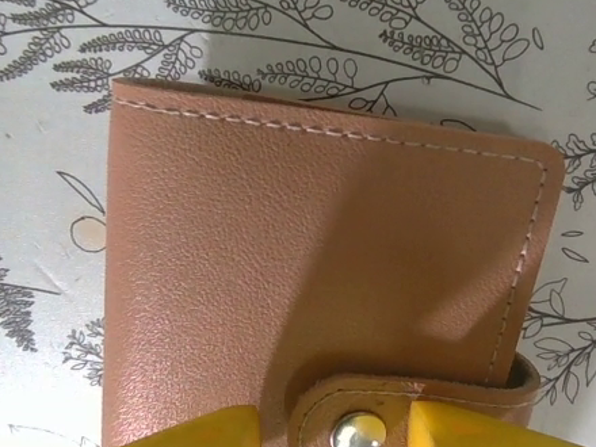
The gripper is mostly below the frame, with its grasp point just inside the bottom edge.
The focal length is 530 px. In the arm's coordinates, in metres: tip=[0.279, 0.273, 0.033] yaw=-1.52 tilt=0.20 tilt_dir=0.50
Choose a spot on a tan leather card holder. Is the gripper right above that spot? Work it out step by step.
Tan leather card holder: at (317, 266)
Where the gripper would land: (335, 430)
Error right in the picture: about -0.002 m
Error up in the picture: about 0.031 m
Picture right, in the arm's axes = (cos(yaw), sin(yaw)) = (cos(-1.52), sin(-1.52)) = (0.051, -0.999)
Picture up, in the arm's axes = (-sin(yaw), cos(yaw)) = (0.999, 0.051)
Move = error right * picture right + error up * picture up = -0.002 * (0.051, -0.999) + 0.031 * (0.999, 0.051) = (0.031, 0.004) m
Goal = tip + move = (0.279, 0.273) + (0.031, 0.004) = (0.310, 0.277) m
Length of the move = sqrt(0.031^2 + 0.004^2) = 0.031 m
Lined up (within 0.02 m)? 0.031 >= 0.02, so no
